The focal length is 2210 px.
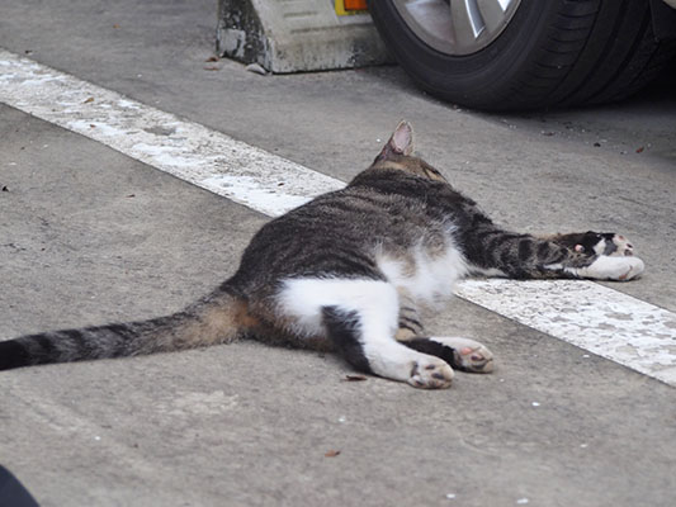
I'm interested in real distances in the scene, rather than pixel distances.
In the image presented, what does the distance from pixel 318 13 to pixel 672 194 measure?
13.3ft

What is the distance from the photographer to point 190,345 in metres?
6.85

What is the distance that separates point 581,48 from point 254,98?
227 centimetres

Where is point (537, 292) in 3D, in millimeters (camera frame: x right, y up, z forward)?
(709, -138, 7868)

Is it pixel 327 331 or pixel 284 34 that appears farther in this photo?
pixel 284 34

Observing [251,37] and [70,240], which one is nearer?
[70,240]

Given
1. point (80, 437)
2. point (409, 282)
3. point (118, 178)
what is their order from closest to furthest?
point (80, 437)
point (409, 282)
point (118, 178)

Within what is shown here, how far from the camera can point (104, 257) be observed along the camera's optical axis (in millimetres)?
8294

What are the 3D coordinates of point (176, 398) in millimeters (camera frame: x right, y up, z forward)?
(-456, -411, 6253)

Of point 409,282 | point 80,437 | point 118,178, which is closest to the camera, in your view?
point 80,437

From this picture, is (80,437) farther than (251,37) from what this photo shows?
No

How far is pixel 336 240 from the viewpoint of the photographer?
7.25 m

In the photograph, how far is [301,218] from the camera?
7.53 metres

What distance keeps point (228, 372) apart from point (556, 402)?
3.28ft

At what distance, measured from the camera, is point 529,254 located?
8.02 meters

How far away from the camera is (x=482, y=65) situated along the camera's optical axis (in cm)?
1124

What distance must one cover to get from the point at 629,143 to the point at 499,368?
4.47m

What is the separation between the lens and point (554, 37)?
34.6 ft

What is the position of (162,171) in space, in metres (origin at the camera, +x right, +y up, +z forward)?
(-0.79, 0.37, 10.02)

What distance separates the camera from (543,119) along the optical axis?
1167 cm

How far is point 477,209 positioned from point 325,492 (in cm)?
328

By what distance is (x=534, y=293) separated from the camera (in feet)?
25.8

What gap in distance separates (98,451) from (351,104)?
666cm
